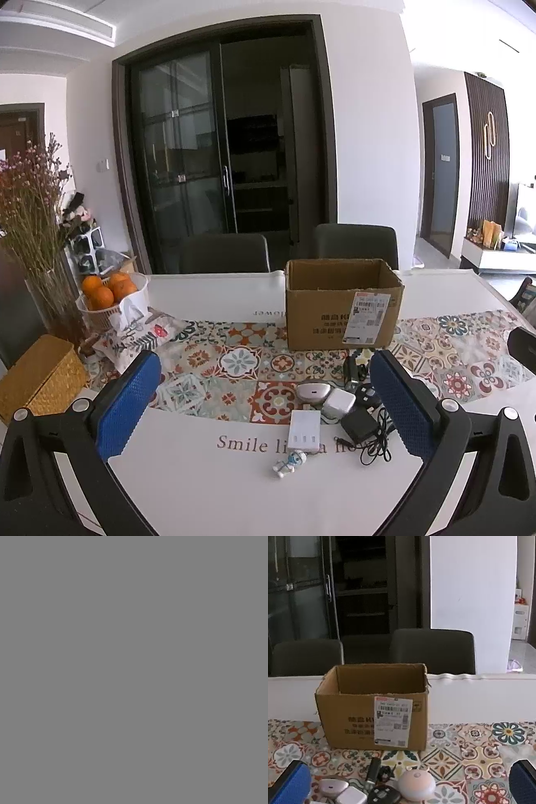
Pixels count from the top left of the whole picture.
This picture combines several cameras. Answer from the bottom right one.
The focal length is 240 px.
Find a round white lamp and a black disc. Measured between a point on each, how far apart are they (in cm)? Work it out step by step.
Round white lamp: pixel (416, 785), depth ≈ 41.4 cm
Black disc: pixel (384, 794), depth ≈ 40.2 cm
Offset in the image plane ≈ 6.0 cm
Depth offset = 41.4 − 40.2 = 1.2 cm
Straight-line distance = √(offset in the image plane² + depth offset²) = √(6.0² + 1.2²) = 6.1 cm
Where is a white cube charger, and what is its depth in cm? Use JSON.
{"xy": [350, 799], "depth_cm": 39.0}
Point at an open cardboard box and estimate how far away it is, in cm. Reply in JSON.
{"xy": [373, 713], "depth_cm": 48.5}
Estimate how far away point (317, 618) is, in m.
1.736
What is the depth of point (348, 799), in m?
0.392
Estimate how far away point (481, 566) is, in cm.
139.0
